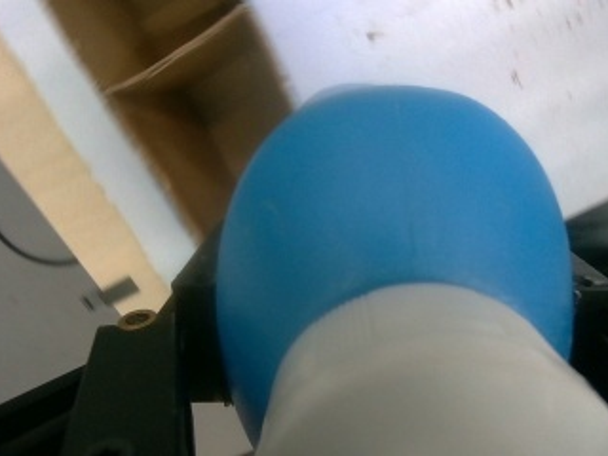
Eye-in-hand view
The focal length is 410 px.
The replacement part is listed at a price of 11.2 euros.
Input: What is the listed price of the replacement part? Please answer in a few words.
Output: 11.2 euros
Input: Tell me the depth offset from the surface at (204,59) to the surface at (204,135). Use cm. Roughly is fine. Tell me briefly.
Output: Just about 10 centimeters.
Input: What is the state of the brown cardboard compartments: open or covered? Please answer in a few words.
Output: Open at the top
Input: Order the surface at (164,261) and the bottle at pixel (394,236) by distance to the camera: which is closest? Tell me briefly.
Output: The bottle at pixel (394,236) is in front.
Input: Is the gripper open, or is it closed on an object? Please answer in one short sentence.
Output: The gripper is closed on an object.
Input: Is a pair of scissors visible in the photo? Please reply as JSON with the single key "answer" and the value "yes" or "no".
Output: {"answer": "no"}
Input: From the camera, how far is the surface at (71,284), in cm? Roughly is fine. Tell me briefly.
Output: Roughly 124 centimeters from the viewpoint.
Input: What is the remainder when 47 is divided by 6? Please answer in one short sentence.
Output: The remainder is 5.
